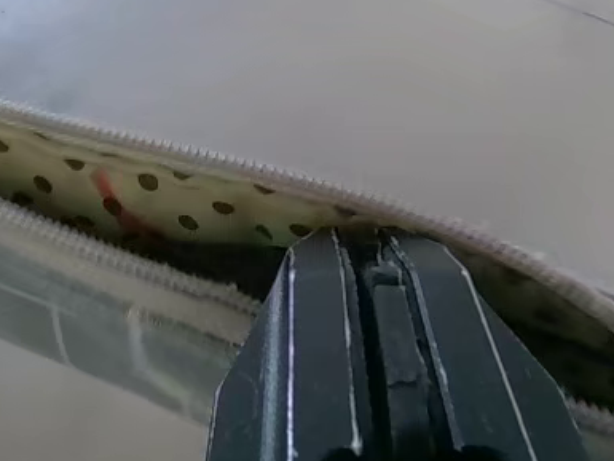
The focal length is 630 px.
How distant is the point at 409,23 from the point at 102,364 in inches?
8.78

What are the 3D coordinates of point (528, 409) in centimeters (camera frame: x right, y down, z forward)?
(2.1, 1.7, 6.2)

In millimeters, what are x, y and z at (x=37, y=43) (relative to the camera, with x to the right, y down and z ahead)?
(-136, -94, 309)

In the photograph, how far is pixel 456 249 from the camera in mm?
90

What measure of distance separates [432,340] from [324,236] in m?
0.027

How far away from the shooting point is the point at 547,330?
91mm

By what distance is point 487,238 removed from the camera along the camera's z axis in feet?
0.290

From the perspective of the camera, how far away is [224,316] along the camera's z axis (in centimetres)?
9.6

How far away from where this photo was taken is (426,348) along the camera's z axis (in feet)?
0.219

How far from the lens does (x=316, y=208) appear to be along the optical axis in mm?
94

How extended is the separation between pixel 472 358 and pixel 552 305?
2.8 centimetres

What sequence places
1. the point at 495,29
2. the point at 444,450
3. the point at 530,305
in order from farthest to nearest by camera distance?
the point at 495,29, the point at 530,305, the point at 444,450

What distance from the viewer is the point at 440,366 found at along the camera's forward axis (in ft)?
0.212

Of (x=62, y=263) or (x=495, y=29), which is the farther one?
(x=495, y=29)

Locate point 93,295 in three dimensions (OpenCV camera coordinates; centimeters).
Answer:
(-3.6, 1.1, 10.5)

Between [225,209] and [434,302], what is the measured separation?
4.1 centimetres

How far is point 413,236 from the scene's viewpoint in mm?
88

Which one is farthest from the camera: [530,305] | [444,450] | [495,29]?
[495,29]

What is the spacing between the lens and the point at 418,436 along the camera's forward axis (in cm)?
6.2

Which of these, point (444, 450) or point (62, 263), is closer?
point (444, 450)

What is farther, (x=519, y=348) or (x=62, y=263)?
(x=62, y=263)

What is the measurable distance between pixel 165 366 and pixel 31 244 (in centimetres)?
3.1
